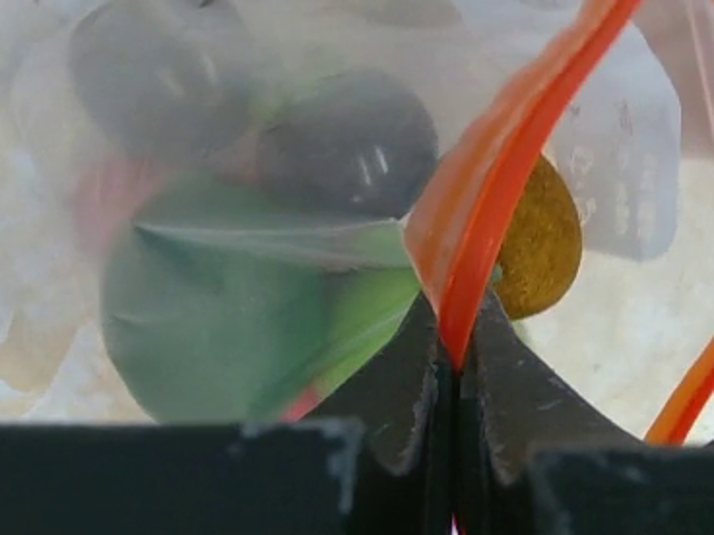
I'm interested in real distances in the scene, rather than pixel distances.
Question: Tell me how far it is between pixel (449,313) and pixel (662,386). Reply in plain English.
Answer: 34.9 cm

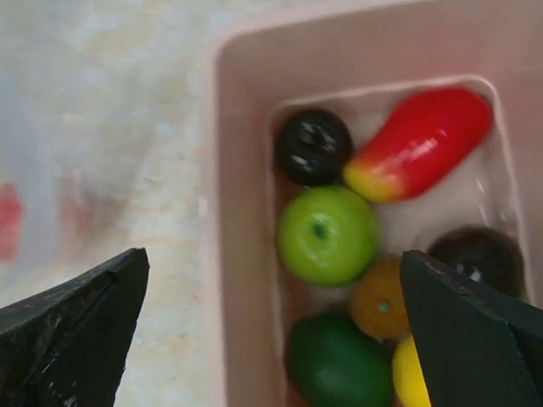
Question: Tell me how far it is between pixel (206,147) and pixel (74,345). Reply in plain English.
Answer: 16.7 cm

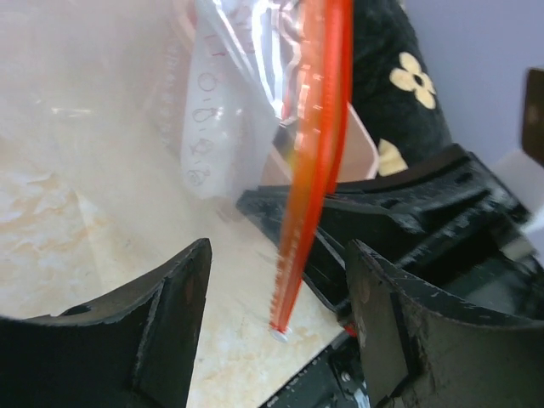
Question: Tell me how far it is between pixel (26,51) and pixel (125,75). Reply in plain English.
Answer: 9.6 cm

